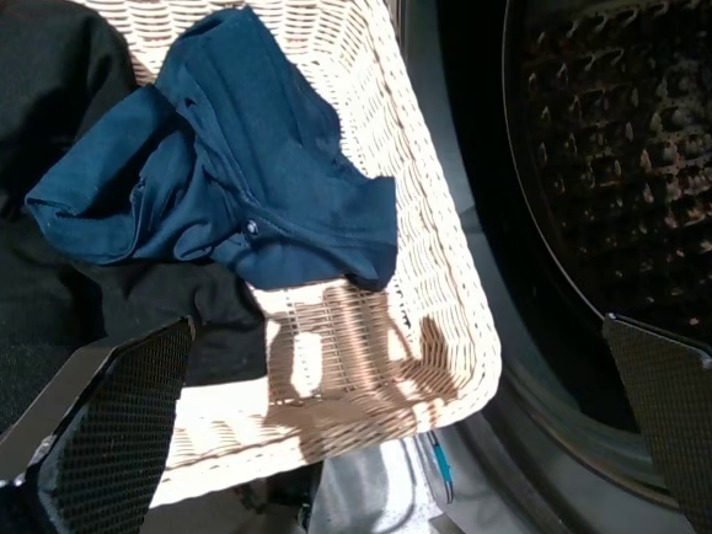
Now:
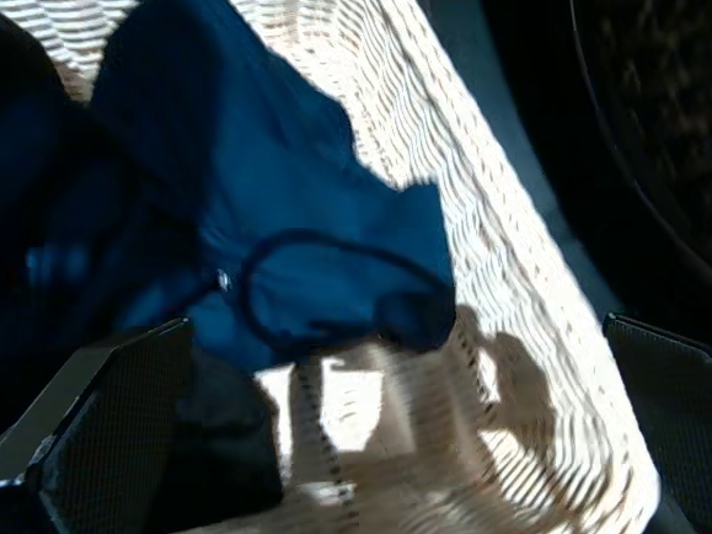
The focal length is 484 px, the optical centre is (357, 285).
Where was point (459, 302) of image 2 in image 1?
[398, 263]
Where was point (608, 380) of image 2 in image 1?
[480, 320]
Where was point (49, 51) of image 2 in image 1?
[123, 34]
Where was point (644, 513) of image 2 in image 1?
[487, 395]
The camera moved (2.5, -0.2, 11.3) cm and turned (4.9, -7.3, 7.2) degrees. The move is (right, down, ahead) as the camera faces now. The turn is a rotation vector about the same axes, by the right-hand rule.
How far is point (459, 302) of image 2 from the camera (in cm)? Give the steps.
Match in image 1: (398, 263)
Lens distortion: small
Without the rotation = (398, 263) rotated by (-4.9, 7.3, -7.2) degrees = (460, 295)
Disparity in y = 295 - 302 = -7 px, too small to triangulate
Depth by eye ~ 24.6 cm
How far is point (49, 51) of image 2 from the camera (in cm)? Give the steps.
Match in image 1: (123, 34)
Lens distortion: small
Without the rotation = (123, 34) rotated by (-4.9, 7.3, -7.2) degrees = (178, 120)
Disparity in x = 178 - 49 = 129 px
Pixels from centre = 178 - 357 = -179 px
Depth = (focal length * move right - pixels from centre * move ahead) / disparity = (484 * 2.5 - (-179) * 11.3) / 129 = (1210 - (-2022.7)) / 129 = 3232.7 / 129 = 25.1 cm
